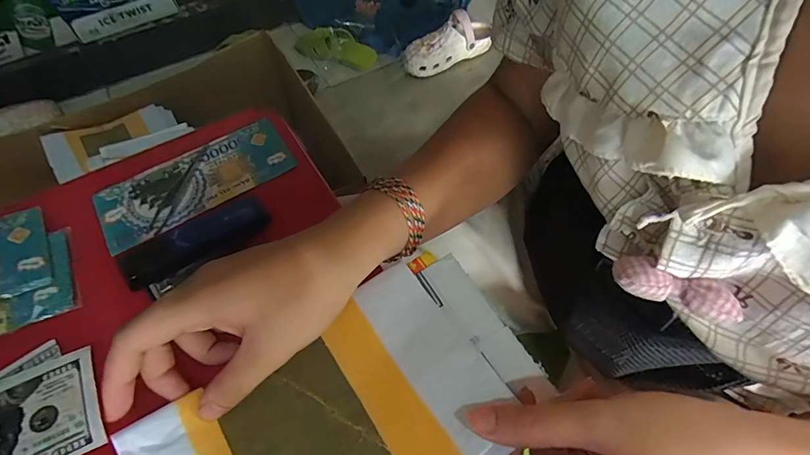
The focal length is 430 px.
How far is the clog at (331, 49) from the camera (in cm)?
113.6
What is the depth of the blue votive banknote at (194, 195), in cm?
33.5
